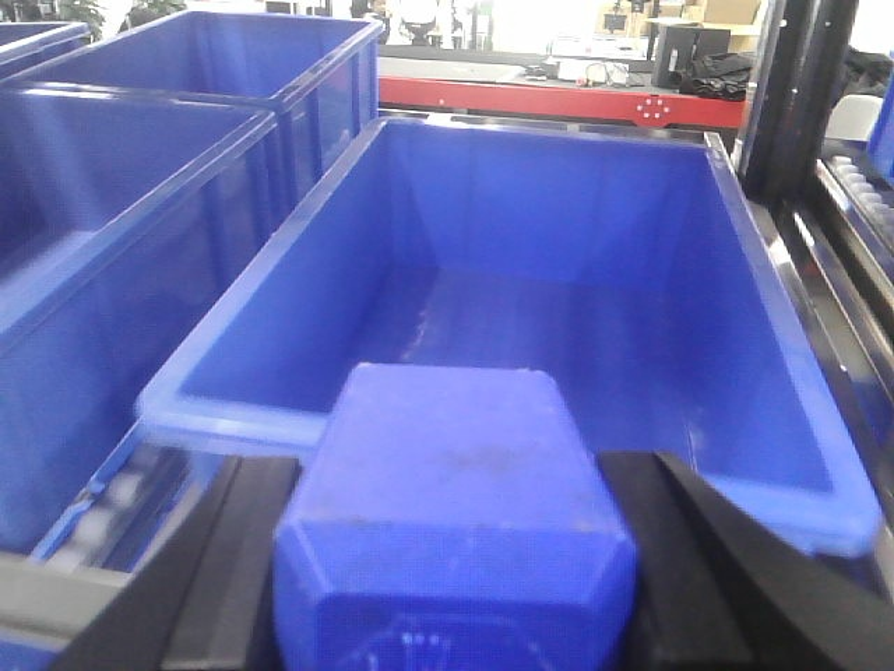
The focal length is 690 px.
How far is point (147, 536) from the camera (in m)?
0.522
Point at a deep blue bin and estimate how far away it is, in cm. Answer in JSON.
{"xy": [210, 49], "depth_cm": 112.8}
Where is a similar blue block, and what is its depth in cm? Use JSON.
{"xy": [451, 537], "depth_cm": 7.3}
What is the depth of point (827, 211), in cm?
93.4
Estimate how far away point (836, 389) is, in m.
0.680
